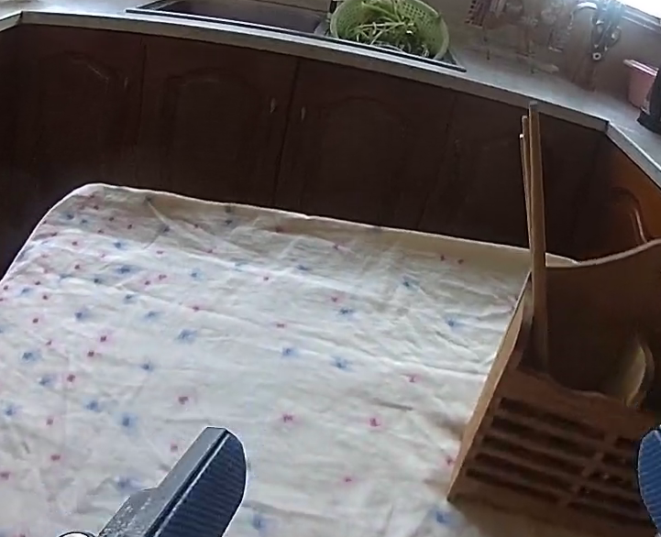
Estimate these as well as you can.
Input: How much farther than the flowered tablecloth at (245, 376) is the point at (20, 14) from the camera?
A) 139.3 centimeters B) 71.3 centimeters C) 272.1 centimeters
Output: B) 71.3 centimeters
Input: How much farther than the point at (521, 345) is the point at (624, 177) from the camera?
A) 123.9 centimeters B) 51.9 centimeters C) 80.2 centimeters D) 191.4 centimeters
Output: C) 80.2 centimeters
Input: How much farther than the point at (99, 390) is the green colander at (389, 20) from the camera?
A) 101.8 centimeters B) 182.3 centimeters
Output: A) 101.8 centimeters
